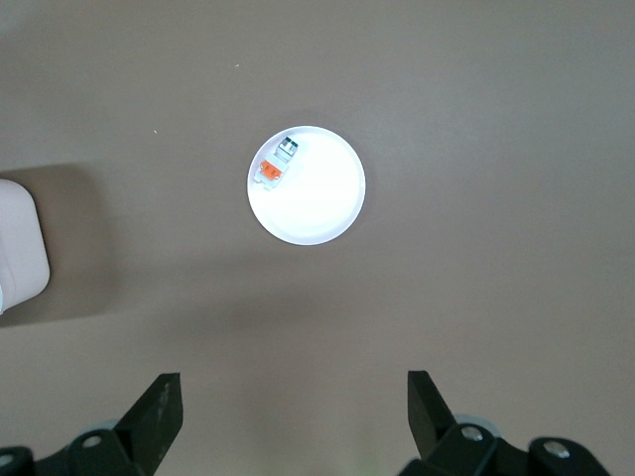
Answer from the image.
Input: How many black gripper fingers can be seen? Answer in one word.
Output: Two
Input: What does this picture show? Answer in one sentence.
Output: A small clear and orange object rests on a round white plate on a plain grey-brown surface, with part of a white object at the left and black gripper fingers at the bottom.
Input: Let me check the distance from the point at (313, 281) to the spot at (317, 212).
Output: Roughly 11.4 centimetres
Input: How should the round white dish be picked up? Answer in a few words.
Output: Gently by the rim, keeping it level.
Input: What's the distance to the point at (466, 218) from the camera position?
Output: Roughly 61.6 centimetres
Input: What's the camera depth reading for the point at (219, 237)?
Output: Roughly 63.1 centimetres
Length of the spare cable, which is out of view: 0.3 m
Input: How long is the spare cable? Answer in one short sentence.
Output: The spare cable is 0.3 m long.
Input: what depth is the spot at (317, 212) at
Output: Roughly 61.9 centimetres
